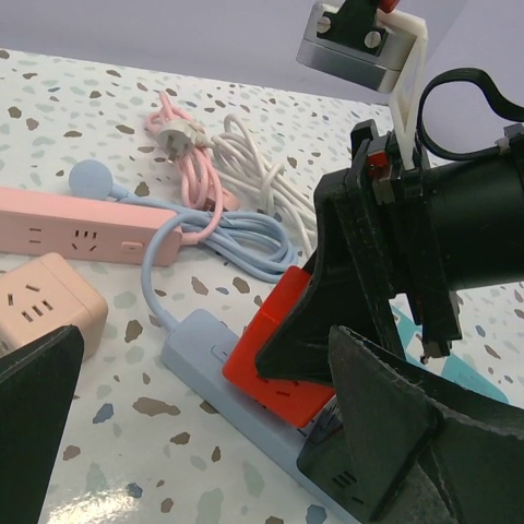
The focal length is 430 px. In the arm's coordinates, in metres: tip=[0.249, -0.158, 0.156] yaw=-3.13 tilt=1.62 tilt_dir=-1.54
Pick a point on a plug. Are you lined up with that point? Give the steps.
Plug: at (42, 295)
Spot straight below the gripper: (130, 475)
Offset right in the picture ≈ -0.071 m
Offset up in the picture ≈ 0.070 m
Picture right, in the arm's axes = (cos(yaw), sin(yaw)) = (cos(-3.13), sin(-3.13)) = (-1.000, -0.012)
Picture up, in the arm's axes = (-sin(yaw), cos(yaw)) = (0.012, -1.000)
Move = offset right * picture right + offset up * picture up = -0.071 * (-1.000, -0.012) + 0.070 * (0.012, -1.000) = (0.072, -0.069) m
Target = tip + move = (0.249, -0.158) + (0.072, -0.069) = (0.321, -0.227) m
Length of the move = sqrt(0.072^2 + (-0.069)^2) = 0.100 m
Lined up (within 0.02 m)? 0.100 >= 0.02, so no
